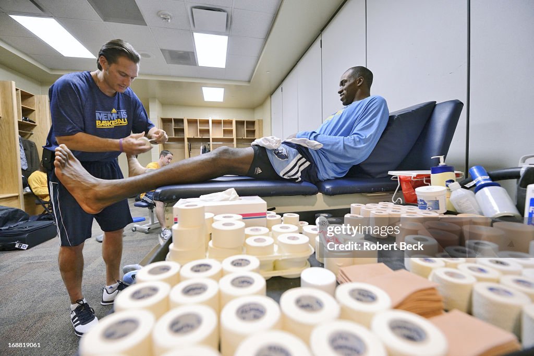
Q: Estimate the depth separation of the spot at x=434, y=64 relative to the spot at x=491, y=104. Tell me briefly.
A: Approximately 0.256 m.
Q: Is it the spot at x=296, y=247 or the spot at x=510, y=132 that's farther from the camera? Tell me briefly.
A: The spot at x=510, y=132.
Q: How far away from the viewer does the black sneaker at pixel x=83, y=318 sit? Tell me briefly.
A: I'd estimate 1.125 m.
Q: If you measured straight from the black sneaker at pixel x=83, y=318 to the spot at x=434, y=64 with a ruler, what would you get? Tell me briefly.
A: Around 2.260 m.
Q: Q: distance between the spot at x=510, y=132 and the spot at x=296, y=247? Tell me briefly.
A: Looks like 1.217 m.
